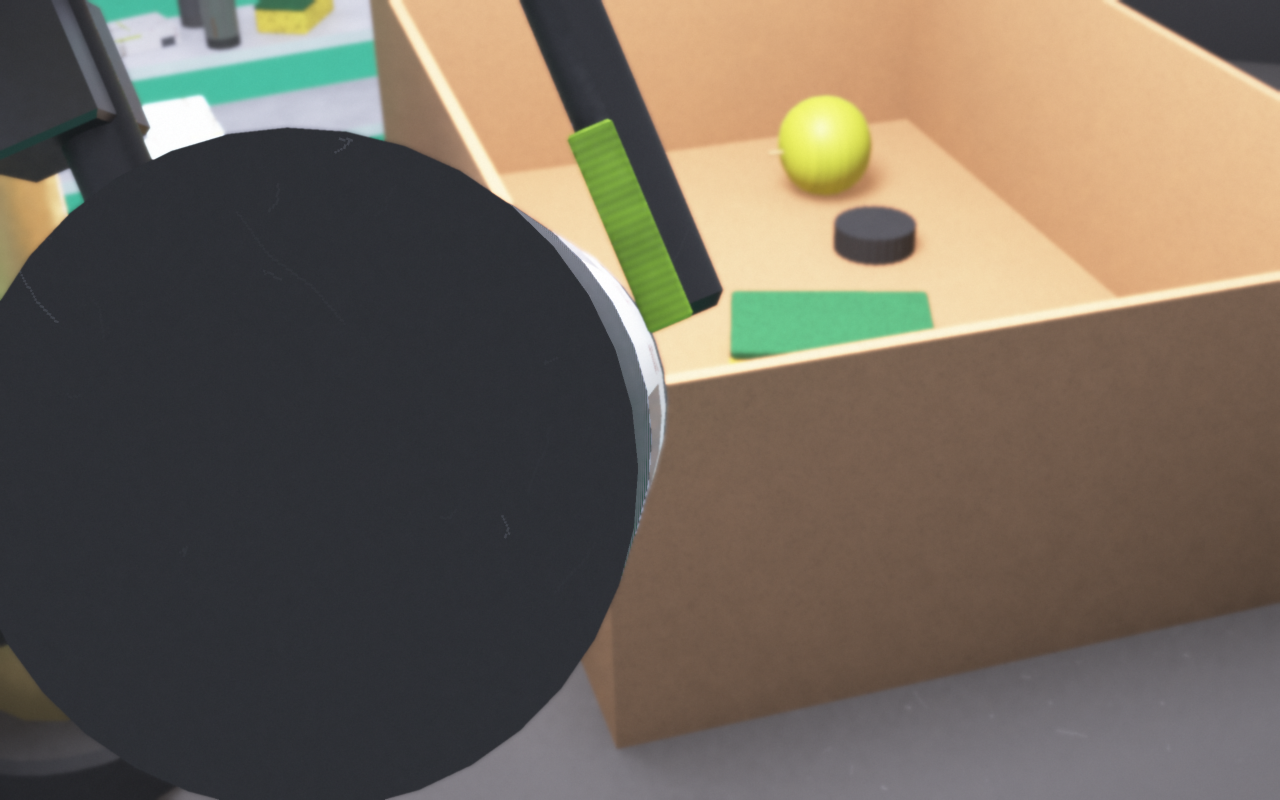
[request] Distance between the bottle at (314, 465) and the cap at (874, 235) please
Answer in cm. Number only.
[reply] 92.9
[request] Along the viewing direction, how far away is the cap at (874, 235) in cm? Number only.
[reply] 105.2
[request] Which one is closer up, the spot at (362, 92) or the spot at (937, 62)?
[reply] spot at (937, 62)
[request] For this image, determine the depth of the bottle at (314, 465). Answer in cm. Number only.
[reply] 14.6
